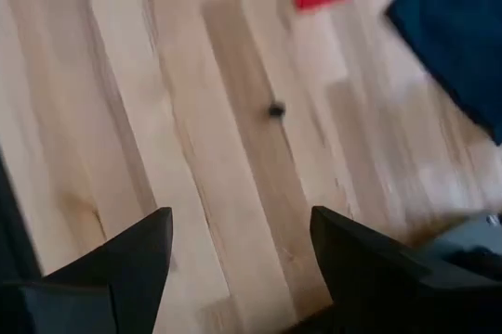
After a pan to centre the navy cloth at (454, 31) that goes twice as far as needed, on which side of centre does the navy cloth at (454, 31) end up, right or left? left
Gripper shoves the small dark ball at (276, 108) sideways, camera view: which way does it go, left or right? right
